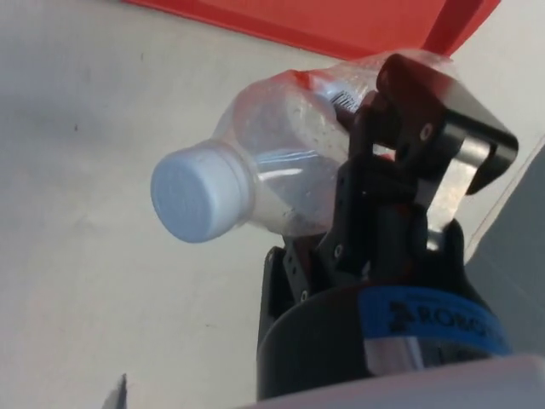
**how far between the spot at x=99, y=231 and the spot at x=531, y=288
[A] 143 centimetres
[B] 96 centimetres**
[B]

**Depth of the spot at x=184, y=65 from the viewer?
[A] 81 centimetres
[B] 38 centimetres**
[B]

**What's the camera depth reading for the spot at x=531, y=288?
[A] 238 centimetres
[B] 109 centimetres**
[B]

